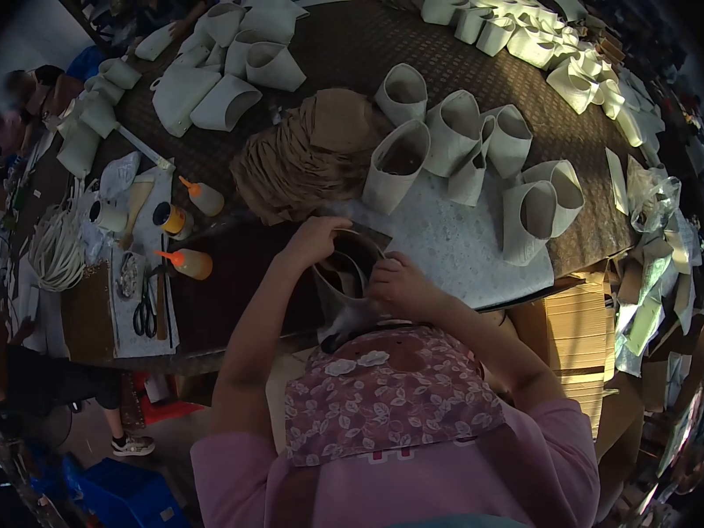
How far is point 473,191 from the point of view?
552 mm

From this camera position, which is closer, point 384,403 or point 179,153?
point 384,403

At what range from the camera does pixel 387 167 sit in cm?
64.3

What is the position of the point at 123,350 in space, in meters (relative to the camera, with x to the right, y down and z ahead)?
(-0.734, 0.272, 0.606)

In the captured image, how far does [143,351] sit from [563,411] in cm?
96.8

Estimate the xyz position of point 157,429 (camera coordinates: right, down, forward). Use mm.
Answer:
(-1128, 962, 1054)

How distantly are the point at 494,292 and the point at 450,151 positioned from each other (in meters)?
0.36

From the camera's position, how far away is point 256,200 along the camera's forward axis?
61.0 centimetres

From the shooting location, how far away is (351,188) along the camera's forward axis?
0.62 meters

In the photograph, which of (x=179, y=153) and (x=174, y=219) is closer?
(x=174, y=219)

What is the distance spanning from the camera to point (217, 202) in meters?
0.64

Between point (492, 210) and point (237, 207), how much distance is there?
2.226ft

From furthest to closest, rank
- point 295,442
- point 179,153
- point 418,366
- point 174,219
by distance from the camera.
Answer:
point 179,153 → point 174,219 → point 418,366 → point 295,442

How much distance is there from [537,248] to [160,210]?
2.929ft

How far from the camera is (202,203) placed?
1.908 feet

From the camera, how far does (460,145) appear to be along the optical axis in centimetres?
51.0

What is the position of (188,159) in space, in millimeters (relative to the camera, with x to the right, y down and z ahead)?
(-499, -327, 683)

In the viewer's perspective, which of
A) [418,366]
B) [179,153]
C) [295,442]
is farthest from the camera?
[179,153]

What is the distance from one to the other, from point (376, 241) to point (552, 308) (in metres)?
0.78

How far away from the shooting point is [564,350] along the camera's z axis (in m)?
0.78

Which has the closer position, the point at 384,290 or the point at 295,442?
the point at 295,442

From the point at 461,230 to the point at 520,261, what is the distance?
0.561ft

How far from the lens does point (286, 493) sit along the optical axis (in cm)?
16.8
